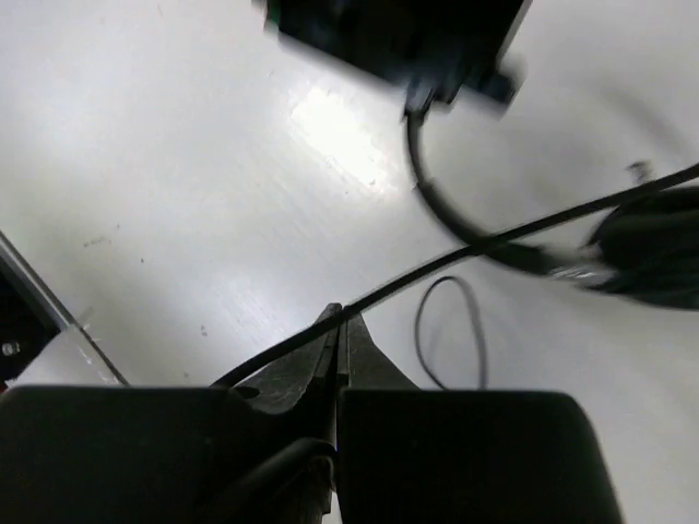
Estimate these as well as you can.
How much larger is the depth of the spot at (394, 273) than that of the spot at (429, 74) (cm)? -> 20.6 centimeters.
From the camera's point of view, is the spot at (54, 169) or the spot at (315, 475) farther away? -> The spot at (54, 169).
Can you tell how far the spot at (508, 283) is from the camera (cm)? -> 29.7 centimeters.
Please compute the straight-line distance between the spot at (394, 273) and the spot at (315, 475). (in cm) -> 25.3 centimeters.
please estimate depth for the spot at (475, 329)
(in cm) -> 30.1 centimeters.
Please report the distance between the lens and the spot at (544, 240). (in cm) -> 29.2 centimeters.
